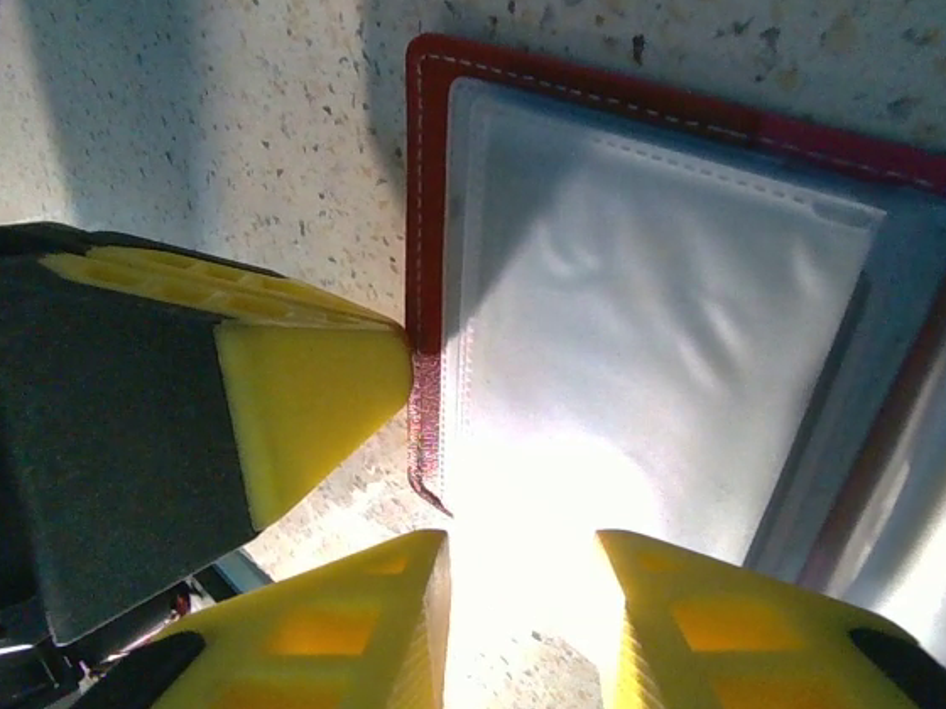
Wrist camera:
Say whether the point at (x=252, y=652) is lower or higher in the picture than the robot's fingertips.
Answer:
Lower.
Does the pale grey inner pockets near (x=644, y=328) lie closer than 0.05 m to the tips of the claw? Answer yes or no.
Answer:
Yes.
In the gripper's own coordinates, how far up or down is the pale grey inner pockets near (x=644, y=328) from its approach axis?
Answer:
Up 0.032 m.
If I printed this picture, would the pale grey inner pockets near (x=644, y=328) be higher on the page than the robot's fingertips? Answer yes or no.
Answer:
Yes.
